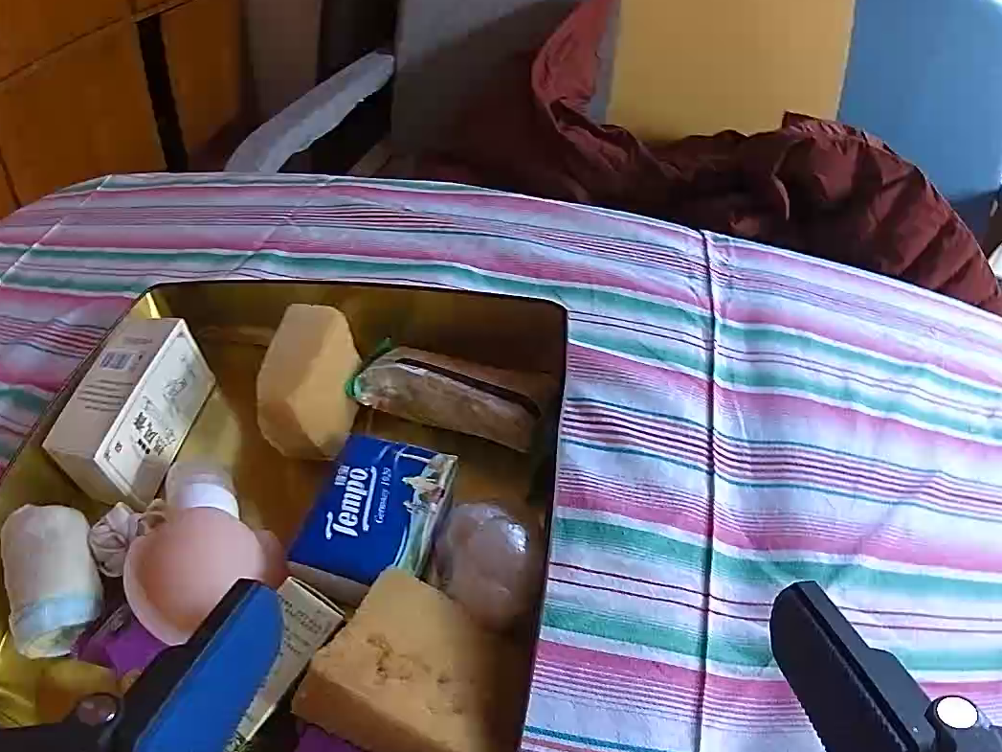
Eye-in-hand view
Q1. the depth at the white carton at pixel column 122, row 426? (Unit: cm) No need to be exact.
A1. ~24 centimeters.

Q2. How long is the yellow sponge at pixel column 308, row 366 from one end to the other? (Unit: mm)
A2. ~76 millimeters.

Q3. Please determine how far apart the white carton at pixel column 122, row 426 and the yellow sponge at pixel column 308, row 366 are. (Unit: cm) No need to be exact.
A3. ~11 centimeters.

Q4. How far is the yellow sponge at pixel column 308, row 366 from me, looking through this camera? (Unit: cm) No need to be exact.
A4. ~25 centimeters.

